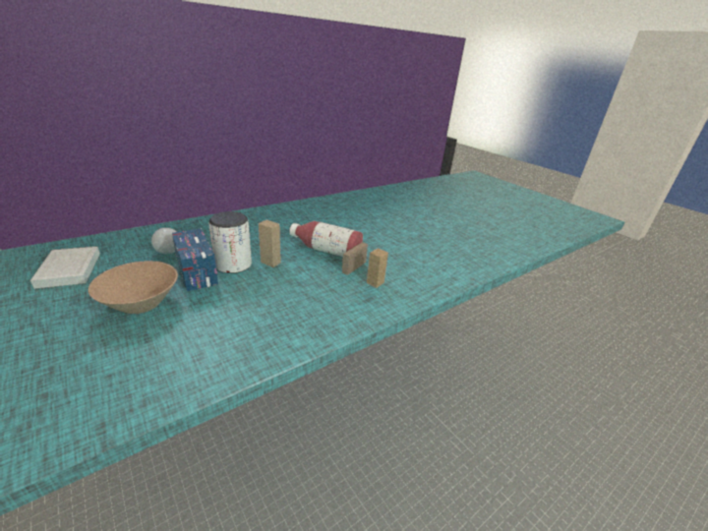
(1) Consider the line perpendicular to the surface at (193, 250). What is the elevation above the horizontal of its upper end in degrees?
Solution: 90°
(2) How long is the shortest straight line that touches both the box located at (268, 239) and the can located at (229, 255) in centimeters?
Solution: 2.0 centimeters
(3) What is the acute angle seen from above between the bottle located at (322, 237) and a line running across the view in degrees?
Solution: 22°
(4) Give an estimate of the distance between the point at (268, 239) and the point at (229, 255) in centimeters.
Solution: 8.4 centimeters
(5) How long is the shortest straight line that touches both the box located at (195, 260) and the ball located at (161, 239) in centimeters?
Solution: 2.3 centimeters
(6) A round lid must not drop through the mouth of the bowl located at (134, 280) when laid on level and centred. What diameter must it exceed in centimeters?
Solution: 12.9 centimeters
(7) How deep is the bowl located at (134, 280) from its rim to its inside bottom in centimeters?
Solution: 4.5 centimeters
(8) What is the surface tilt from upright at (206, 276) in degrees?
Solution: 0°
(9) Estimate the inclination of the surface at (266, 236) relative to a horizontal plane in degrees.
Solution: 90°
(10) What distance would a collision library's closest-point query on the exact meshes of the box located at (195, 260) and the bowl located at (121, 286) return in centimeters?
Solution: 1.1 centimeters
